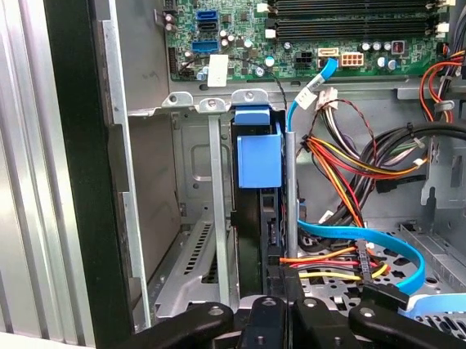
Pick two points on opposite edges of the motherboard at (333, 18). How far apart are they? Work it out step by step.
Real span: about 23.2 cm
Endpoints: (163, 18), (448, 18)
Apparent span = 448 - 163 = 285 px
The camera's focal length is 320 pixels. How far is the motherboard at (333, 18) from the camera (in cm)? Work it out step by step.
Depth = focal length * real span / apparent span = 320 * 23.2 / 285 = 26.0 cm
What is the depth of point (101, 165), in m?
0.142
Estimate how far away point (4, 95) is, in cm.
31.1
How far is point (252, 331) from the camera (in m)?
0.094
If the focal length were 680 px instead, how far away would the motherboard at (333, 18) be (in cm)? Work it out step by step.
Depth = focal length * real span / apparent span = 680 * 23.2 / 285 = 55.4 cm
